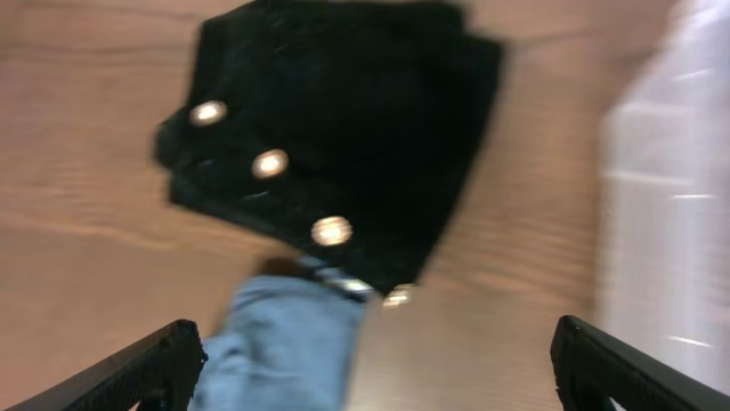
Judging by depth only, is the spot at (514,107) nearer to the viewer than the spot at (309,105)?
A) Yes B) No
B

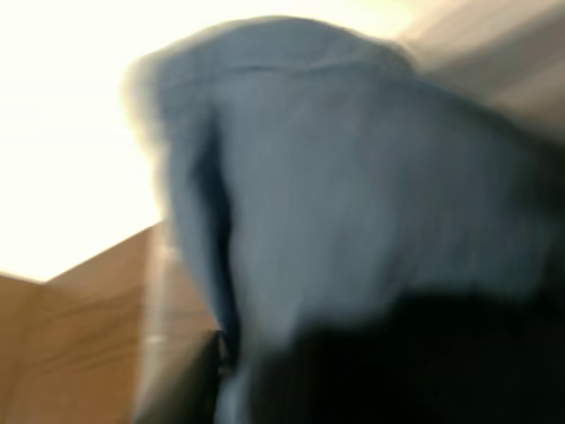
Judging by depth only, is the spot at (429,71) nearer to the viewer than the spot at (123,147)?
A) Yes B) No
A

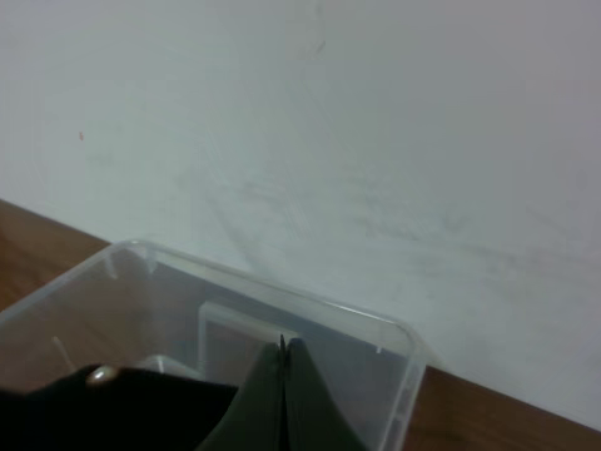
Judging by depth only, is the spot at (455,305) nearer to the viewer than the spot at (600,291)?
A) No B) Yes
A

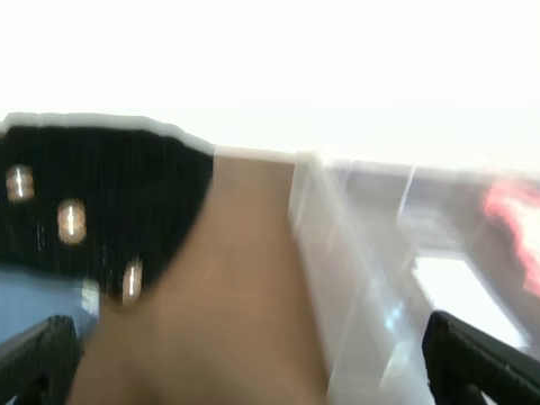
Judging by depth only, is the spot at (151,162) nearer to the viewer than the spot at (250,131)?
A) No B) Yes
B

